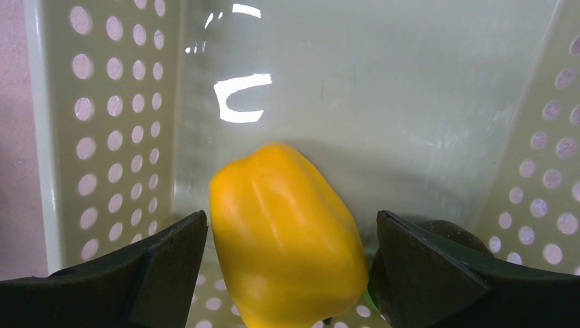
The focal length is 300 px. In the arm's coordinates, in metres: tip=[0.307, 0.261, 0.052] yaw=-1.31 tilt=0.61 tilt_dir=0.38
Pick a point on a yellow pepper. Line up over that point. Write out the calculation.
Yellow pepper: pixel (288, 245)
Spot straight below the gripper: (291, 220)
Gap right in the picture ≈ 0.002 m
Gap up in the picture ≈ 0.003 m
Picture right, in the arm's axes = (cos(yaw), sin(yaw)) = (cos(-1.31), sin(-1.31)) = (0.258, -0.966)
Picture up, in the arm's axes = (-sin(yaw), cos(yaw)) = (0.966, 0.258)
Move = gap right × picture right + gap up × picture up = 0.002 × (0.258, -0.966) + 0.003 × (0.966, 0.258) = (0.003, -0.001) m
Target = tip + move = (0.307, 0.261) + (0.003, -0.001) = (0.310, 0.260) m
Distance to move = √(0.003² + (-0.001)²) = 0.003 m
Already lined up (within 0.02 m)? 0.003 < 0.02, so yes
